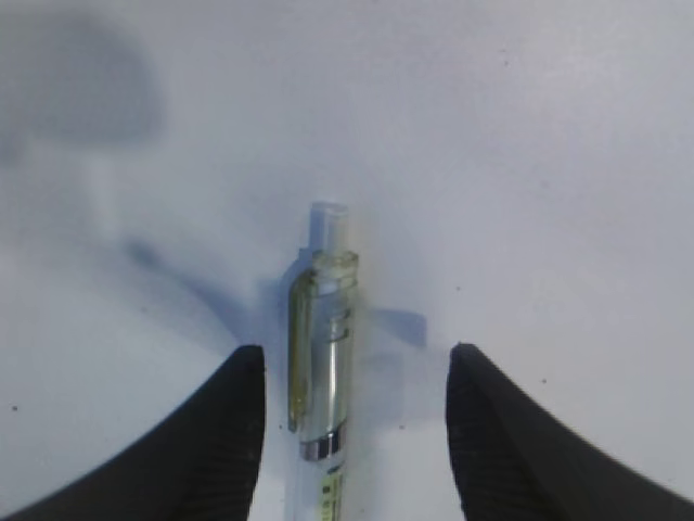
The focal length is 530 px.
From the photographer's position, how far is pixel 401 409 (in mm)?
139

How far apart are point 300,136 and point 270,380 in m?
0.062

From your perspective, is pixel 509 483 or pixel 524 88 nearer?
pixel 509 483

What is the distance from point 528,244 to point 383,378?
0.160 ft

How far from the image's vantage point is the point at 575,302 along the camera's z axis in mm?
132

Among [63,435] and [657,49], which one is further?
[63,435]

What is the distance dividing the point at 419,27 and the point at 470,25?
1.1 centimetres

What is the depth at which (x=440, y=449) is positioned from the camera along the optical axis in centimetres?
14.4

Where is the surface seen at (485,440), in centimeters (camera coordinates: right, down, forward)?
(2.4, 3.4, 9.2)

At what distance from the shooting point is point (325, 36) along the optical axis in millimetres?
111

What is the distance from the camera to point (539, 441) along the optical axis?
80mm

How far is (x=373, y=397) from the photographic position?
5.43 inches

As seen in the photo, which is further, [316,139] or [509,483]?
[316,139]

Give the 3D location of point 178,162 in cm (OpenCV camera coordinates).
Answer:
(-3.7, -1.8, 11.7)

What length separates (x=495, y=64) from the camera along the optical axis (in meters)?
0.114

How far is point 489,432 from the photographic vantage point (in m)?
0.090

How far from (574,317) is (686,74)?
0.197 ft

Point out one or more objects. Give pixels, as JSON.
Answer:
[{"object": "clear-barrelled pen", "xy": [322, 369]}]
